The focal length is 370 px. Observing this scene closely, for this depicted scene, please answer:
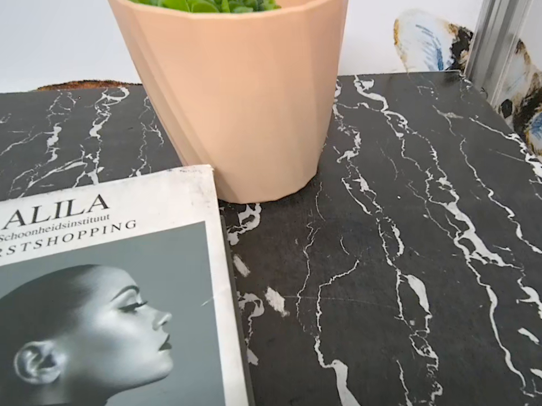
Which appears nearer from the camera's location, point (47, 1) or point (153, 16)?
point (153, 16)

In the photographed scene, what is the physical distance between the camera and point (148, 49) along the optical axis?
211 millimetres

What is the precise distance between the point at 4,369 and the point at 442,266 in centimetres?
22.1

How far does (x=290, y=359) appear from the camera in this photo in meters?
0.184

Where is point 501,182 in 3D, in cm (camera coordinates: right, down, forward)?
(18.3, -1.6, 27.4)

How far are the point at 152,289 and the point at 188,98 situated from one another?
0.098 m

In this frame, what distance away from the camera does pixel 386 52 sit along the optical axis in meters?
0.435

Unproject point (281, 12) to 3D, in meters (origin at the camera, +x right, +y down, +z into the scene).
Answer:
(0.007, -0.082, 0.189)

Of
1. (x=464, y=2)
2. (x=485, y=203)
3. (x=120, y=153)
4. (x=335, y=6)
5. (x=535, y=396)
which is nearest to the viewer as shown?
(x=535, y=396)

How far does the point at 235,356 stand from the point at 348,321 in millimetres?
72

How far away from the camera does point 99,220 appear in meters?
0.221

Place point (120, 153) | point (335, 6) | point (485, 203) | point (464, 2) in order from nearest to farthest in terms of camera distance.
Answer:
1. point (335, 6)
2. point (485, 203)
3. point (120, 153)
4. point (464, 2)

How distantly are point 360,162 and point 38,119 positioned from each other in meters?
0.288

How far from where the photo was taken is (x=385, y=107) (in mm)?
371

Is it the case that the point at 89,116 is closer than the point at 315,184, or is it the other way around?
the point at 315,184

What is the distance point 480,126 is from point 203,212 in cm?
27.6

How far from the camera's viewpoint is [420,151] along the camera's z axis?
0.310m

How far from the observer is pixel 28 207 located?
0.768 ft

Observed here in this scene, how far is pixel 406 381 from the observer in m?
0.169

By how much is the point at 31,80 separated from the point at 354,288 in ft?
1.358

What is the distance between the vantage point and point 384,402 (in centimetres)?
16.2

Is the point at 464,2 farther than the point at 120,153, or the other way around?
the point at 464,2

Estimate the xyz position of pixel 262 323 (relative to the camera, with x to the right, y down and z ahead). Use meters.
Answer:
(-0.004, 0.062, 0.201)
